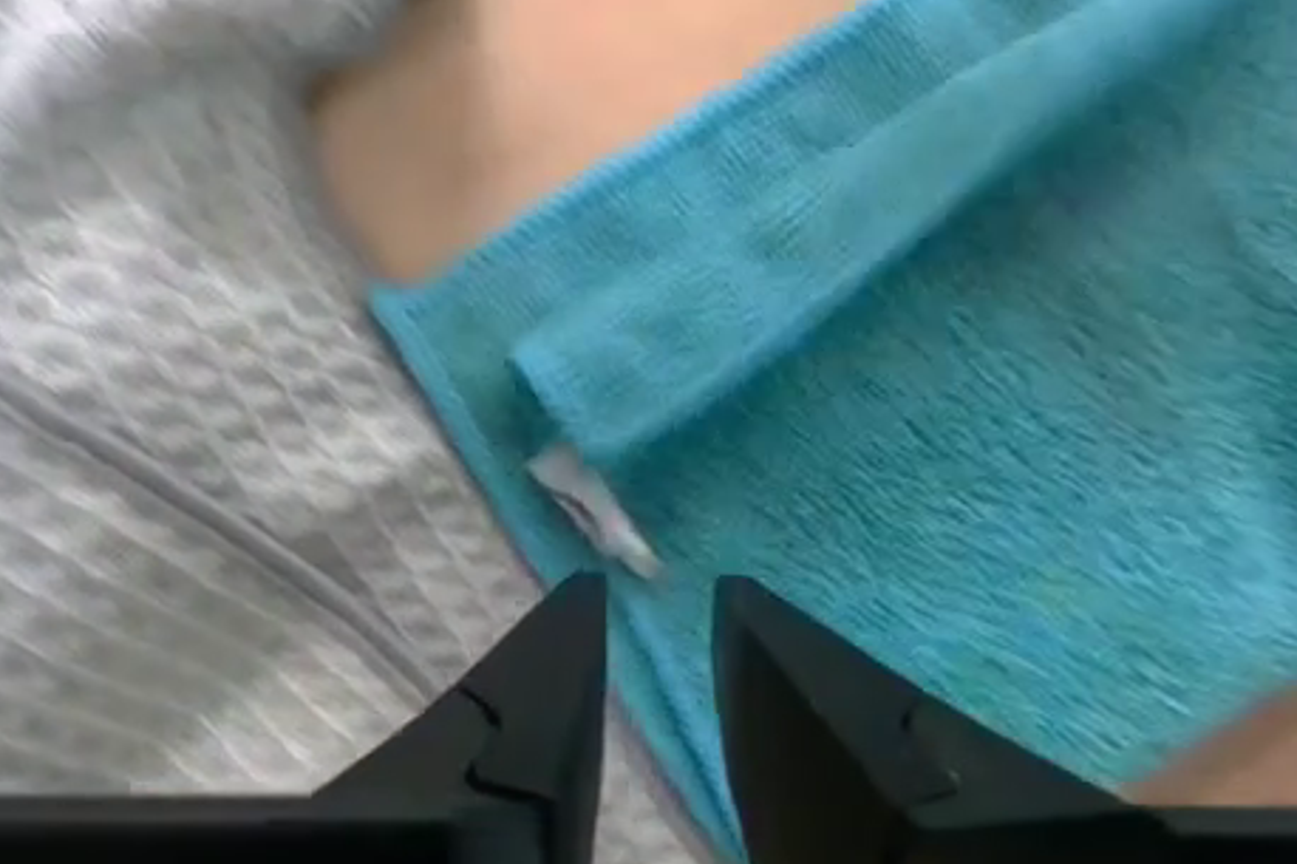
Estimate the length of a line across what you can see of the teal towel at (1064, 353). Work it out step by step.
Actual size ~ 15.7 cm
Opposite edges: (861, 10), (1263, 690)
Size in pixels = sqrt((1263 - 861)**2 + (690 - 10)**2) = 790 px
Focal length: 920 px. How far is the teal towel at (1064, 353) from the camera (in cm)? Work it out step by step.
Distance = focal length * actual size / size in pixels = 920 * 15.7 / 790 = 18.3 cm
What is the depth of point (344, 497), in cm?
16.1
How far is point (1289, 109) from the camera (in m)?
0.19
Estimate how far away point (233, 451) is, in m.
0.15
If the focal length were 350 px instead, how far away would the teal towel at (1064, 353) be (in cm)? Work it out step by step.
Distance = focal length * actual size / size in pixels = 350 * 15.7 / 790 = 7.0 cm
